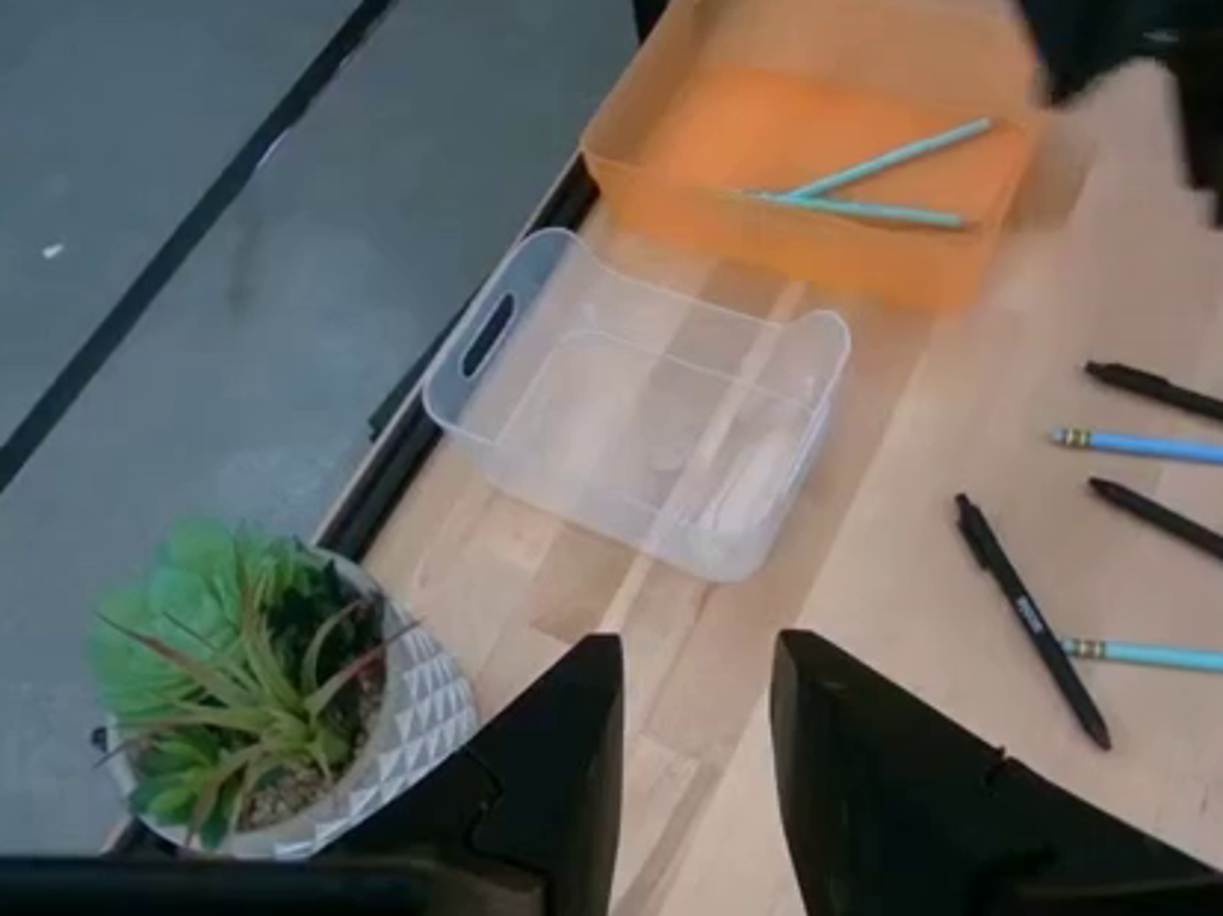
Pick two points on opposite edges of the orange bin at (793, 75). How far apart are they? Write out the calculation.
Physical size ≈ 25.9 cm
Edges: (630, 70), (1019, 181)
Size in the image = sqrt((1019 - 630)^2 + (181 - 70)^2) = 405 px
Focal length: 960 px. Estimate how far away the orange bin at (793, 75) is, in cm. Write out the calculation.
Distance = focal length * physical size / size in the image = 960 * 25.9 / 405 = 61.4 cm
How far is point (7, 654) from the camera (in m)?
1.542
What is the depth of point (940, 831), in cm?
6.3
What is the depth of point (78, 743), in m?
1.453
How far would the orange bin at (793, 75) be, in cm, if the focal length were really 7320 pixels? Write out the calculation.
Distance = focal length * physical size / size in the image = 7320 * 25.9 / 405 = 468.1 cm
